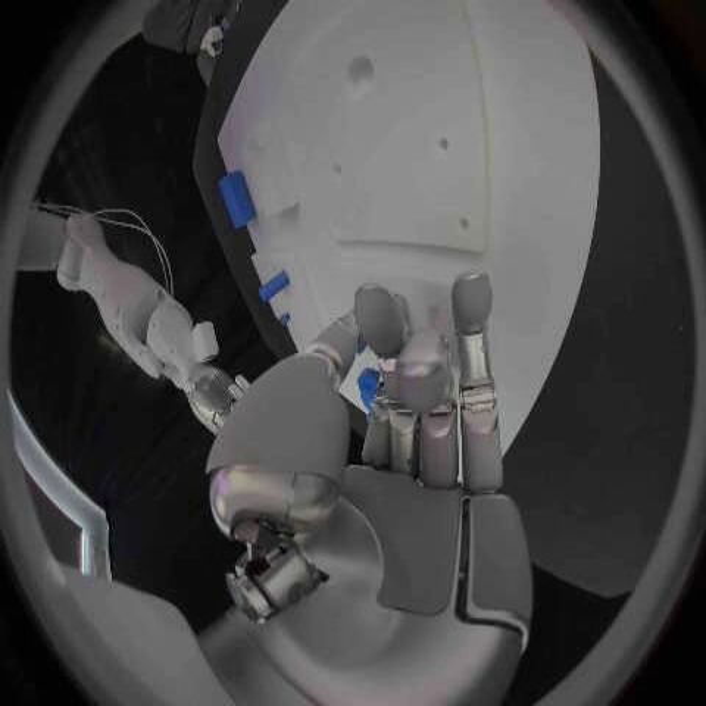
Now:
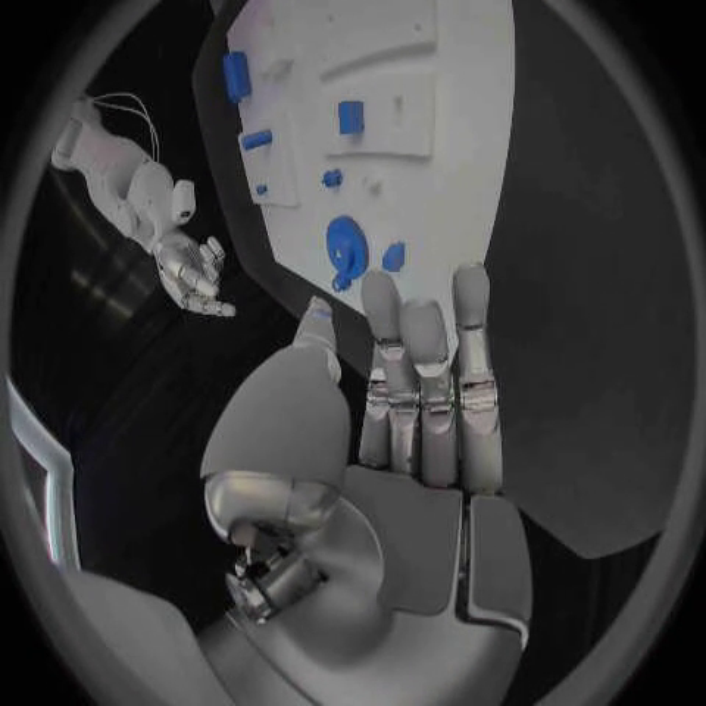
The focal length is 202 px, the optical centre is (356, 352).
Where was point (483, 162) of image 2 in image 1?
[524, 374]
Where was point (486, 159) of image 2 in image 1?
[527, 372]
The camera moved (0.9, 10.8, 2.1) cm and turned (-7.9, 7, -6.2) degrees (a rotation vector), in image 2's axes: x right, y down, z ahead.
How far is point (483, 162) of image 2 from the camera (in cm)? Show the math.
Same point in image 1: (524, 374)
Lens distortion: too large to triangulate
Estimated depth ~ 9.5 cm
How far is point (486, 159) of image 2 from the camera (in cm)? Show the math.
Same point in image 1: (527, 372)
Lens distortion: too large to triangulate
Estimated depth ~ 9.3 cm
